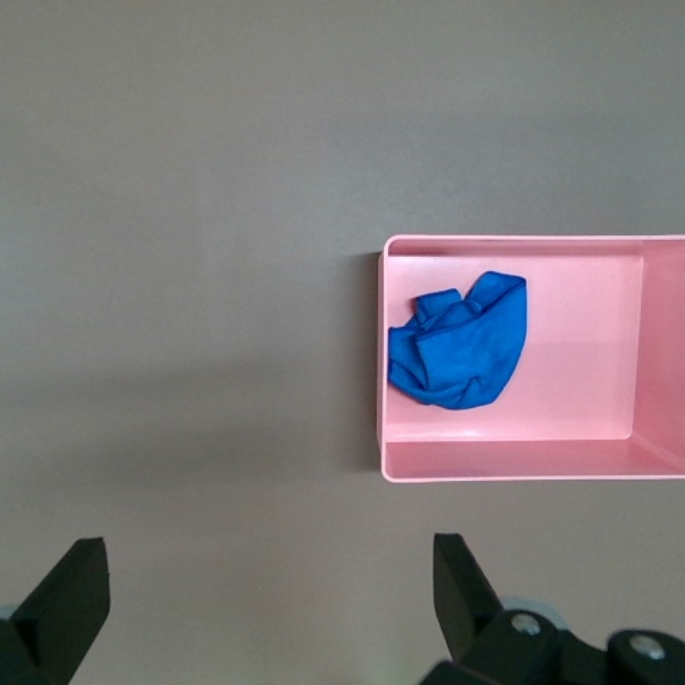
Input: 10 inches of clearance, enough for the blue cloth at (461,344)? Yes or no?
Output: Yes
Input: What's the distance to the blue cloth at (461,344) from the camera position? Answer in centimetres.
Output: 59 centimetres
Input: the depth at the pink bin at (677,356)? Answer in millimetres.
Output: 572 millimetres
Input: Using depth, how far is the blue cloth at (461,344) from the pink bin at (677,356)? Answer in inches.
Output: 9 inches
